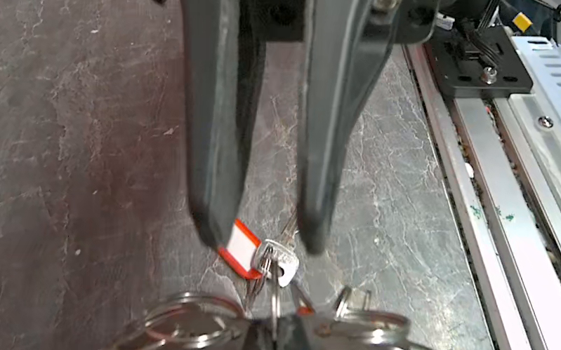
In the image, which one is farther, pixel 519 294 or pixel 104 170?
pixel 104 170

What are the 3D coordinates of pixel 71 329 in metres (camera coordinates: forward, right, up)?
(0.259, -0.106, -0.070)

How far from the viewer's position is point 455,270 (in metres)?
0.28

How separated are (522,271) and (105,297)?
23.0 cm

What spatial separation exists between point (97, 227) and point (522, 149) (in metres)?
0.28

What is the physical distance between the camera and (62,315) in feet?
0.86

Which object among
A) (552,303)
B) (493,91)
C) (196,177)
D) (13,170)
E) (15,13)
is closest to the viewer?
(196,177)

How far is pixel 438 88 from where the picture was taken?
0.37 m

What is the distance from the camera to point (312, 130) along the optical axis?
7.5cm

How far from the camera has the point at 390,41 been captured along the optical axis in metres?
0.13

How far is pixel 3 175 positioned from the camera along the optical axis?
0.31 metres

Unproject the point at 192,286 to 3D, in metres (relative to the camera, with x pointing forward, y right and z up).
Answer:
(0.273, -0.048, -0.053)

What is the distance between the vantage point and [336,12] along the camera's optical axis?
78 mm

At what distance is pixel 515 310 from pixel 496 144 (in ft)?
0.35

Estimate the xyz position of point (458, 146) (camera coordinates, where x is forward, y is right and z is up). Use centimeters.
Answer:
(33.5, 12.3, 2.0)

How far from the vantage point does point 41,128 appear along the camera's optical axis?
335 mm

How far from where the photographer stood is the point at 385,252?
0.29 m

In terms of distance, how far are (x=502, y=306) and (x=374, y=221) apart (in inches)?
3.04

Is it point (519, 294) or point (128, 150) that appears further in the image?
point (128, 150)

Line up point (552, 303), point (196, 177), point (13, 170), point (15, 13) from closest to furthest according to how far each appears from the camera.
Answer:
1. point (196, 177)
2. point (552, 303)
3. point (13, 170)
4. point (15, 13)

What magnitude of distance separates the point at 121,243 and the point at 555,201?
26.7cm

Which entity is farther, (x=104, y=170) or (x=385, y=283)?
(x=104, y=170)

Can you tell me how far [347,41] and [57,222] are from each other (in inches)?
10.40
